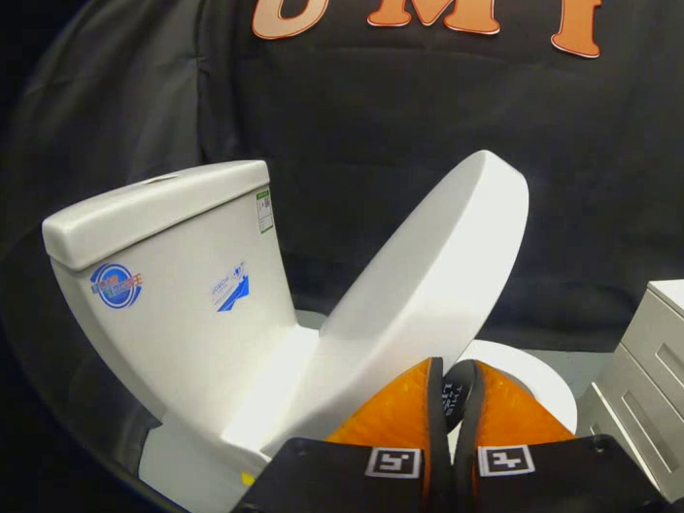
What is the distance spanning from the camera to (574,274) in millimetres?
973

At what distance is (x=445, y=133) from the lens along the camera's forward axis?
912 mm

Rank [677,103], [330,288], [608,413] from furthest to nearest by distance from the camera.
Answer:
[330,288] > [677,103] > [608,413]

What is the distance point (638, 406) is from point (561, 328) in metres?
0.987

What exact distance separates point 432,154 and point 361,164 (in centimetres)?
25.6

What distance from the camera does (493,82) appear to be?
0.765 metres

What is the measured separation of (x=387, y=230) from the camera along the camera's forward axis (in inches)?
45.86

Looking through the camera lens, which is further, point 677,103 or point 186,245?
point 677,103

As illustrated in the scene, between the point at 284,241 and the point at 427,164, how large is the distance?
726mm

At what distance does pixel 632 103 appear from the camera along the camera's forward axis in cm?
58.4

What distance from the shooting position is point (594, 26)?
1.631 feet

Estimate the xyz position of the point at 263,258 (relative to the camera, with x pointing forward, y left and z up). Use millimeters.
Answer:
(568, 147, -7)

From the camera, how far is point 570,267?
96.8cm

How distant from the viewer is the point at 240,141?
1228 millimetres

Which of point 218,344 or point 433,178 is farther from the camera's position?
point 433,178

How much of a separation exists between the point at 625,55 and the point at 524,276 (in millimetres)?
1084

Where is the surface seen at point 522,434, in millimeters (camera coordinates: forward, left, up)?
(72, -49, -68)

